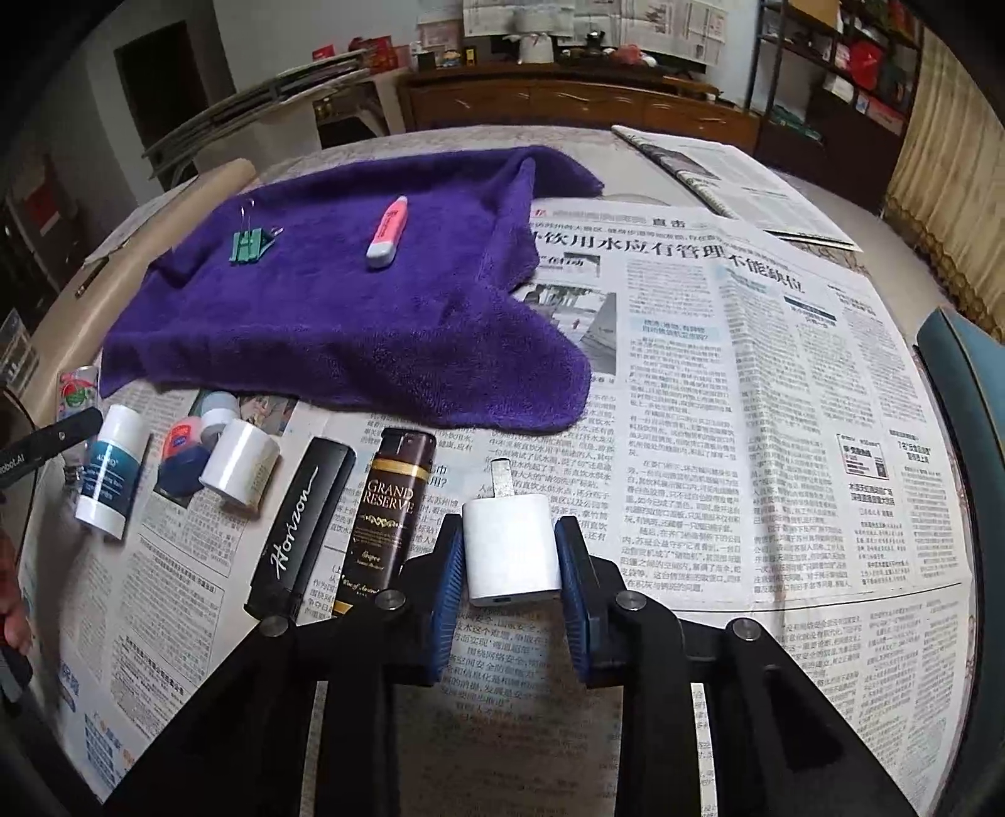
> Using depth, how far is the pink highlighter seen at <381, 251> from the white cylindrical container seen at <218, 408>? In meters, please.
The distance separating the pink highlighter seen at <381, 251> and the white cylindrical container seen at <218, 408> is roughly 0.128 meters.
